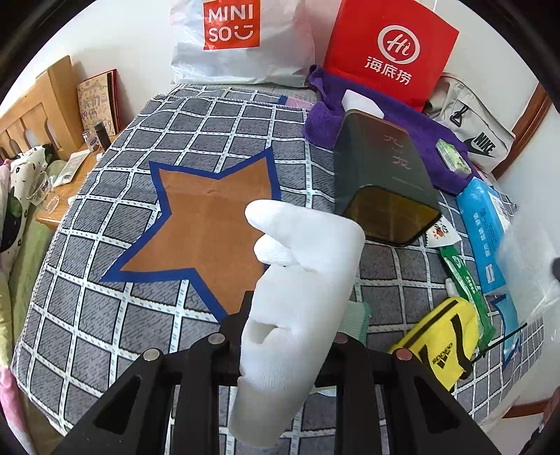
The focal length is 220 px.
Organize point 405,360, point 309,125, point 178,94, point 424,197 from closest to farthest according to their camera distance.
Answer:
point 405,360
point 424,197
point 309,125
point 178,94

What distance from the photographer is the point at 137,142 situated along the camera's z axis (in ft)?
0.630

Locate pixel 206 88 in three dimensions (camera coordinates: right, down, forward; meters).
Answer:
(-0.112, -0.247, 0.266)

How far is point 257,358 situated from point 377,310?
0.123m

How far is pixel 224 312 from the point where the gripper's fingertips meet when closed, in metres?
0.036

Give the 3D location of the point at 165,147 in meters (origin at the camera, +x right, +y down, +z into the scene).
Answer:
(-0.120, -0.104, 0.195)

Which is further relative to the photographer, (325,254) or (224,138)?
(224,138)

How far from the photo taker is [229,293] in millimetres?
140

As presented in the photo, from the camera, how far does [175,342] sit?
118 mm

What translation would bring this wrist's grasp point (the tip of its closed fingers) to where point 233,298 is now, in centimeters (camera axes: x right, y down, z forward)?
(-2.8, 0.2, 0.8)

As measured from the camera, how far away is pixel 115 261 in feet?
0.428

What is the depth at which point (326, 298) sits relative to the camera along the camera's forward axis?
0.070 metres

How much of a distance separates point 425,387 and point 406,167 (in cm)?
15.6

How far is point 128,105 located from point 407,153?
2.372ft

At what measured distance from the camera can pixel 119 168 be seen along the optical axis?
16.9 centimetres

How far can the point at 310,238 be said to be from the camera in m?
0.083

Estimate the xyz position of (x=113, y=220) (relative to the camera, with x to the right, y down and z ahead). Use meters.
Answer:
(-0.138, -0.020, 0.144)

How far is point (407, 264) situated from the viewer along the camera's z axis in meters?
0.173

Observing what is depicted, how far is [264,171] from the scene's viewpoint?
19.7 centimetres

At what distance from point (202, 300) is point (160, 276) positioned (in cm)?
3.6

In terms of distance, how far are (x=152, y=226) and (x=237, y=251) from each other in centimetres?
7.4

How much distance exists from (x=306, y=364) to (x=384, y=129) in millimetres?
207

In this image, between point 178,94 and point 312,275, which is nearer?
point 312,275

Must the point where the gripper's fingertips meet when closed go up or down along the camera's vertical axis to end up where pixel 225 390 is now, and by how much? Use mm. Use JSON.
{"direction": "down", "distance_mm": 58}

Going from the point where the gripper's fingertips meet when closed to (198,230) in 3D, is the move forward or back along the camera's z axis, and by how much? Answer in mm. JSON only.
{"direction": "forward", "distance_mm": 27}

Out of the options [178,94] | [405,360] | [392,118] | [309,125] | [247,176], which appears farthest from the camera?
[392,118]

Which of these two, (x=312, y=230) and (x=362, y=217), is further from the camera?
(x=362, y=217)
